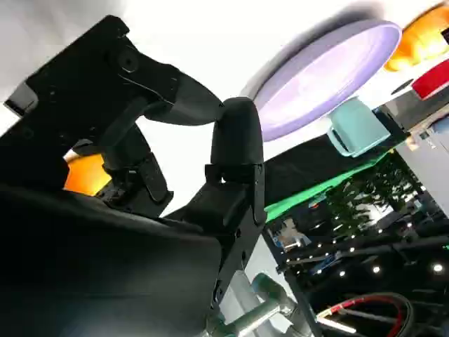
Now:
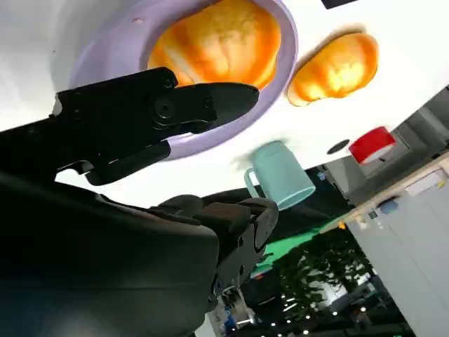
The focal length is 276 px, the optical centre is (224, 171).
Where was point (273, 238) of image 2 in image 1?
[334, 173]
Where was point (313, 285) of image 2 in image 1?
[359, 208]
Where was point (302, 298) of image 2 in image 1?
[348, 220]
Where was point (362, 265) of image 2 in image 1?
[409, 185]
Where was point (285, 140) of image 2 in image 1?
[358, 94]
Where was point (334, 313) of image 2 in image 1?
[380, 231]
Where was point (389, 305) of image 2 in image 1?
[437, 219]
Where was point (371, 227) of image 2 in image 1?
[422, 147]
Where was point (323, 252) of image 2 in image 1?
[368, 176]
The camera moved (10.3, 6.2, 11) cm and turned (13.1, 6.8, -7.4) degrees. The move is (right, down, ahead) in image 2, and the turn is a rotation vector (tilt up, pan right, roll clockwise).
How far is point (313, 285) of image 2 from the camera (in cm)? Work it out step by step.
Match in image 1: (359, 208)
Lens distortion: small
With the camera's turn undone = (359, 208) rotated by (-13.1, -6.8, 7.4) degrees = (318, 288)
Disparity in x = 318 - 313 = 5 px, too small to triangulate
Estimated depth ≈ 390.4 cm
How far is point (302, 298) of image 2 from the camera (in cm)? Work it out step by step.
Match in image 1: (348, 220)
Lens distortion: small
With the camera's turn undone = (348, 220) rotated by (-13.1, -6.8, 7.4) degrees = (307, 300)
Disparity in x = 307 - 302 = 5 px, too small to triangulate
Estimated depth ≈ 376.4 cm
